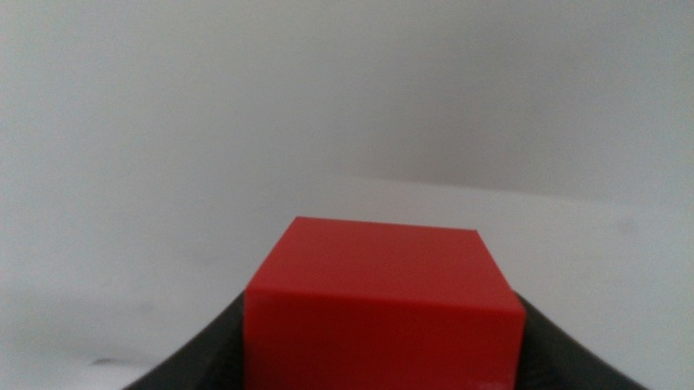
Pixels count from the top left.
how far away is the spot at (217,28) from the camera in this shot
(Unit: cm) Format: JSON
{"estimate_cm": 17.9}
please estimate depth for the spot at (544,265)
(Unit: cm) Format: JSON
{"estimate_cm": 18.5}
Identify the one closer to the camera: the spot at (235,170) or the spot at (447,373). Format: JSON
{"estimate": "spot at (447,373)"}
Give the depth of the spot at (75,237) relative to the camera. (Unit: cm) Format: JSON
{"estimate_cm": 20.0}
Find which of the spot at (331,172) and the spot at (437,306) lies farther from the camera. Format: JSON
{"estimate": "spot at (331,172)"}
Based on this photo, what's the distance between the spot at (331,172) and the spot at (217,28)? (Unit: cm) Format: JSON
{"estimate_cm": 6.7}
